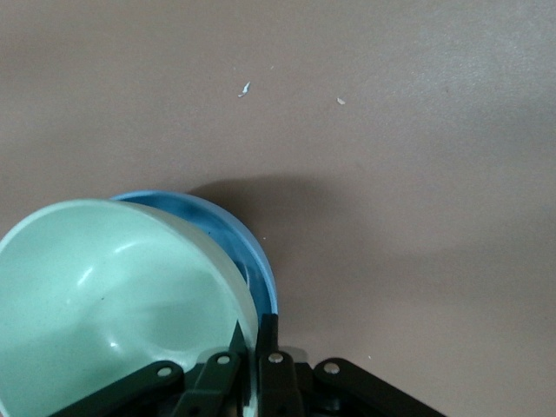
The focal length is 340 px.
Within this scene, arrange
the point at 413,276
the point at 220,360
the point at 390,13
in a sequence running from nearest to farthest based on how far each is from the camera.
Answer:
the point at 220,360 → the point at 390,13 → the point at 413,276

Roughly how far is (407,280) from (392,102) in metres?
0.109

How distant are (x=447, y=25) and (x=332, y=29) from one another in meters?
0.062

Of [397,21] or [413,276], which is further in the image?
[413,276]

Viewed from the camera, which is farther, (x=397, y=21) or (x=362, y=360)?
(x=362, y=360)

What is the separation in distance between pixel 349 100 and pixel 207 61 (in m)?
0.091

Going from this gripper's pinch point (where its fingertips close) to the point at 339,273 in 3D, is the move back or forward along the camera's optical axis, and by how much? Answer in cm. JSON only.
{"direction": "forward", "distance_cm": 5.5}

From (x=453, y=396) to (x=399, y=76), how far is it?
207 mm

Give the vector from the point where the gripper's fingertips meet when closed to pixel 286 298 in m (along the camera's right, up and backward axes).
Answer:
(0.015, 0.000, -0.064)

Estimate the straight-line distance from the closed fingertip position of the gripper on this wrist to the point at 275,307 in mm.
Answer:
20

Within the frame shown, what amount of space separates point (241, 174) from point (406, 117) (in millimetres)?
105

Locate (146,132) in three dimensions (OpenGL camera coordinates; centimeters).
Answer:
(-9.0, 5.2, -22.5)

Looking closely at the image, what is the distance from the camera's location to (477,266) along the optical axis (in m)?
0.202

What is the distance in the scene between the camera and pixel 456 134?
0.190 m

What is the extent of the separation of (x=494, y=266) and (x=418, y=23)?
0.147 metres

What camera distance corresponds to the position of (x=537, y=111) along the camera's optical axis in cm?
18.0

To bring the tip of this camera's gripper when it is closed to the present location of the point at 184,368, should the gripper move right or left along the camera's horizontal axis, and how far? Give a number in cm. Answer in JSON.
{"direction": "left", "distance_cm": 4.1}

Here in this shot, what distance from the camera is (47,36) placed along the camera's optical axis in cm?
22.6

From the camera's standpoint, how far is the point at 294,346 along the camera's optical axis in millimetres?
232

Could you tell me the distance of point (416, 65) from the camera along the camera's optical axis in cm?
18.7

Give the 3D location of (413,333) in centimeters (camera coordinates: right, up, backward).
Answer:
(8.7, -8.0, -21.7)

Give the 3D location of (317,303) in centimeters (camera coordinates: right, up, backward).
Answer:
(2.5, -6.3, -22.6)

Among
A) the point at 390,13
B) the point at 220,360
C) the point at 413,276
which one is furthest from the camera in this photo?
the point at 413,276

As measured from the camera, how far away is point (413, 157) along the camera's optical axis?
0.197 meters

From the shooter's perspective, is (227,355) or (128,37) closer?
(227,355)

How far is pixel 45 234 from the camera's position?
14.9cm

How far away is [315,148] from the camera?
20.7 cm
